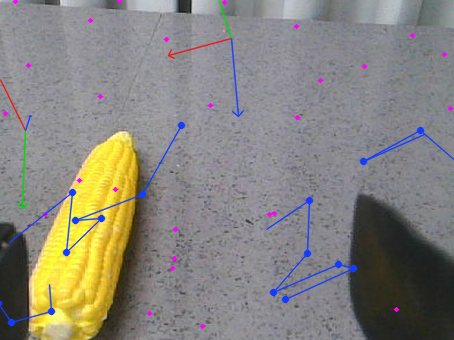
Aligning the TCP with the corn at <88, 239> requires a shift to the left.
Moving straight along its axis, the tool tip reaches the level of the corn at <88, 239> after 7.0 in.
